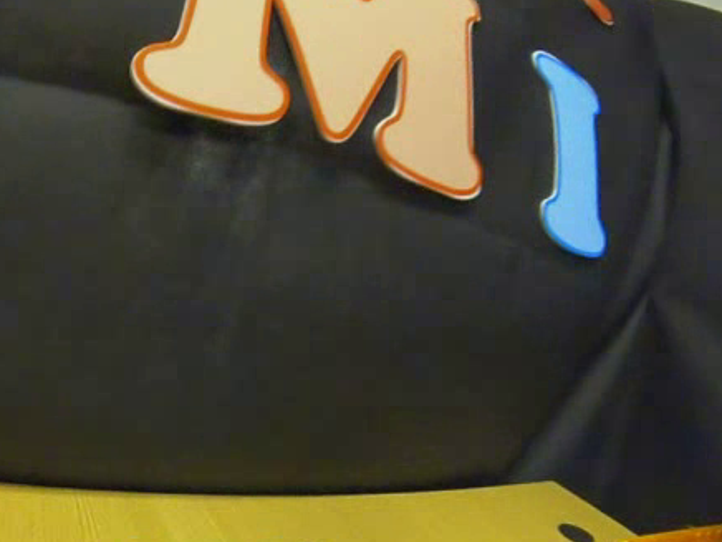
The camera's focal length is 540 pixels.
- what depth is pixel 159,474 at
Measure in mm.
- 351 mm
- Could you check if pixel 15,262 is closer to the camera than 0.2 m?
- no
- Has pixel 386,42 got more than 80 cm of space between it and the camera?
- no
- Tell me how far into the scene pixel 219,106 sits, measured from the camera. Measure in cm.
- 34.3 cm
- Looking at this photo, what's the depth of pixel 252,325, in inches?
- 14.9 in
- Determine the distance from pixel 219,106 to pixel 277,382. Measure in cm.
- 23.5 cm
